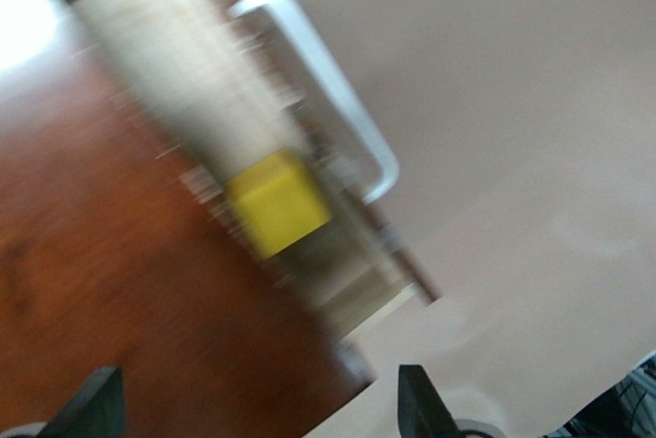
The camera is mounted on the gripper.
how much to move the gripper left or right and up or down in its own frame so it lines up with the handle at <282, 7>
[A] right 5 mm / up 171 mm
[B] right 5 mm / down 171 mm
[A] right 5 mm / up 171 mm
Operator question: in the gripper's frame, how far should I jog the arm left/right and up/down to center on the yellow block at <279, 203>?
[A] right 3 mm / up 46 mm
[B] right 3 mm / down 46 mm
[A] right 3 mm / up 46 mm
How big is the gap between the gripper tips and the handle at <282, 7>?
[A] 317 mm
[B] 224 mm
[B] 224 mm
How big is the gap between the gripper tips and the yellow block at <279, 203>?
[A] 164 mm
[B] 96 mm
[A] 164 mm
